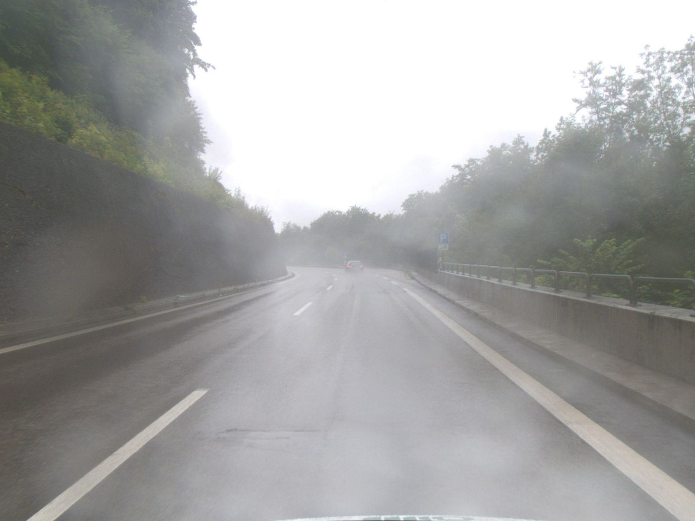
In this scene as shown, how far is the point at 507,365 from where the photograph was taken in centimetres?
1022

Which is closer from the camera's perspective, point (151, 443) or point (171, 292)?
point (151, 443)

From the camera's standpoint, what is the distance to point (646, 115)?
62440 mm

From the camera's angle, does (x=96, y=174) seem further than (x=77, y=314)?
Yes

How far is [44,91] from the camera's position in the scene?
112ft

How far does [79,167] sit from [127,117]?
55665mm

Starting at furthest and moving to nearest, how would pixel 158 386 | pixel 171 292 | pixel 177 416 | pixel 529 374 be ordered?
1. pixel 171 292
2. pixel 529 374
3. pixel 158 386
4. pixel 177 416

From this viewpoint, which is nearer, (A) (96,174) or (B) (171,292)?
(A) (96,174)

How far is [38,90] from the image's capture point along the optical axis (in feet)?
112

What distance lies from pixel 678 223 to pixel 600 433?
22228 mm

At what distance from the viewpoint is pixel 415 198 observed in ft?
126

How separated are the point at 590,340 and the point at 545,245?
23.2m

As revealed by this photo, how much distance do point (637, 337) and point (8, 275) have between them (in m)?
12.9

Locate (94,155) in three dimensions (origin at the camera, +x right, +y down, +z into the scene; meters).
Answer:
(-9.28, -3.66, 26.17)

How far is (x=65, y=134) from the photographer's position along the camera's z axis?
3021cm

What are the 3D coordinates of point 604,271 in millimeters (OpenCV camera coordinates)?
(7938, 311, 21319)

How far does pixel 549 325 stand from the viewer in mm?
13889

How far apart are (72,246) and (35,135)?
3.68 meters

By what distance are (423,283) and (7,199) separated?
2527 centimetres

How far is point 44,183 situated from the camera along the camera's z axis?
62.8 feet

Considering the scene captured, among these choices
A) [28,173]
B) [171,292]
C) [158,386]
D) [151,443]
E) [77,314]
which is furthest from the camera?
[171,292]

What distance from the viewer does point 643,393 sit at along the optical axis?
7.40 meters

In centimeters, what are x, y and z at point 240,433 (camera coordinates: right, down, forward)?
(-98, 151, 650)
